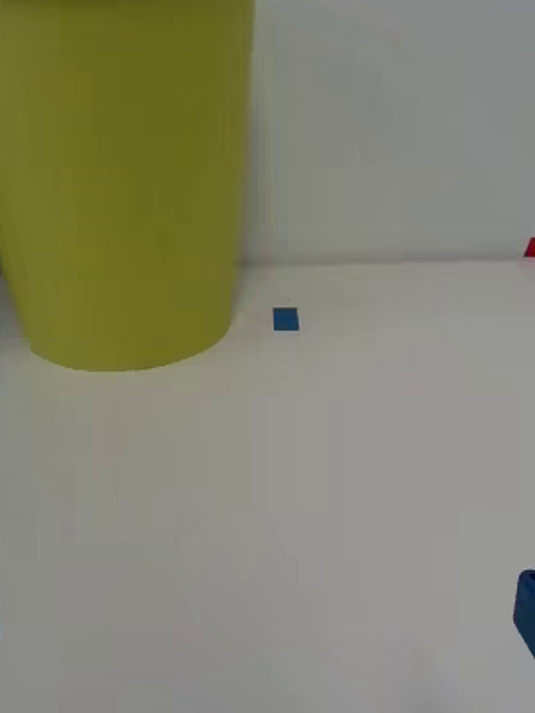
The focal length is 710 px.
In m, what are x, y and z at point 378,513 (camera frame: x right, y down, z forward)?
(0.057, 0.081, 0.357)

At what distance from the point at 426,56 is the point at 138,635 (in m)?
0.479

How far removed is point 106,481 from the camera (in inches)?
14.91

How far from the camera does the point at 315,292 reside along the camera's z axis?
1.965ft

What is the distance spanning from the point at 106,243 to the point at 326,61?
0.250 metres

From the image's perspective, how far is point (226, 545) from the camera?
1.104 ft

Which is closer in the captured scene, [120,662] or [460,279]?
[120,662]

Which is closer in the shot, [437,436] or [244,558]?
[244,558]

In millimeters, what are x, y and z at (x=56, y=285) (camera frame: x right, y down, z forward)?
(-134, -45, 447)

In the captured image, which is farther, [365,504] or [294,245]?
[294,245]

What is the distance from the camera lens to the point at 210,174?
17.29 inches

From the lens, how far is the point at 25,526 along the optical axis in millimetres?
346

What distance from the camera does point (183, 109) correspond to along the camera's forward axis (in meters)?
0.403

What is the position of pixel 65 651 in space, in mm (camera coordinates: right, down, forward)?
(-84, 122, 282)

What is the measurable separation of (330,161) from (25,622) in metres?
0.444

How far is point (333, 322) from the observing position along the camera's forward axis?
55.1 centimetres

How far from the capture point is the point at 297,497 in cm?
36.8

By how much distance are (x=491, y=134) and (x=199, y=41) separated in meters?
0.308

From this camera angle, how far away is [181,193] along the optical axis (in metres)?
0.431

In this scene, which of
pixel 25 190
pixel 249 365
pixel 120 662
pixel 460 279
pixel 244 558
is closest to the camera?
pixel 120 662

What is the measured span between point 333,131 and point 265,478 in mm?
329

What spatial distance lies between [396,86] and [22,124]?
0.313 meters

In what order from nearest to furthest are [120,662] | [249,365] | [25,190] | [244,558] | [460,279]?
[120,662] → [244,558] → [25,190] → [249,365] → [460,279]
